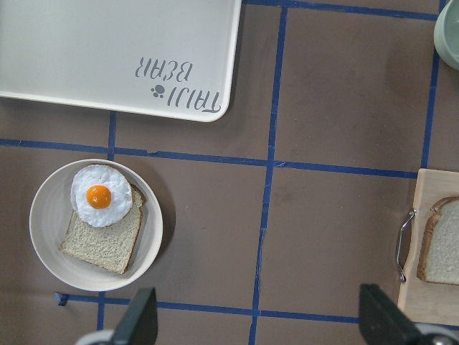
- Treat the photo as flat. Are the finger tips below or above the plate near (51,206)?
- Below
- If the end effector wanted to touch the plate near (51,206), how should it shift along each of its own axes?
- Left by 28.5 centimeters / down by 3.2 centimeters / forward by 34.4 centimeters
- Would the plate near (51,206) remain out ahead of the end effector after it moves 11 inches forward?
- Yes
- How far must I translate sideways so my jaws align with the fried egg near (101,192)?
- Left by 19.9 centimeters
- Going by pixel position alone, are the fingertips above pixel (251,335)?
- Yes
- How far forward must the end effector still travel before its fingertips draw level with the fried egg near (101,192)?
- 32.0 centimeters
